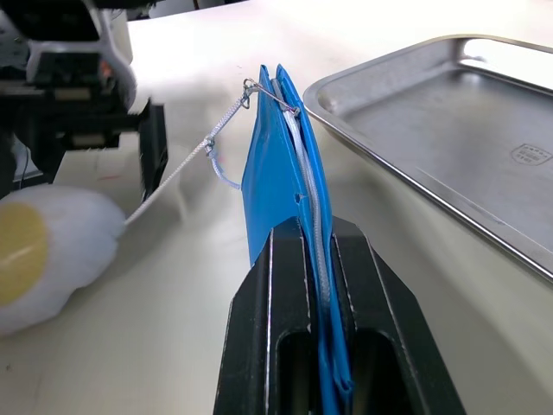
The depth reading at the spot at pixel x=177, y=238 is 7.9 inches.
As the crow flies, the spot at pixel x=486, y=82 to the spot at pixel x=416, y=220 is 7.8 inches.
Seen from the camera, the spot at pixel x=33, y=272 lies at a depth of 5.7 inches.
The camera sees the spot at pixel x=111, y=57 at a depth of 8.2 inches.
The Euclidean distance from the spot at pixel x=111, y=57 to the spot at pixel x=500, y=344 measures 10.0 inches.
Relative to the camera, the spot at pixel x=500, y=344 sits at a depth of 5.4 inches.
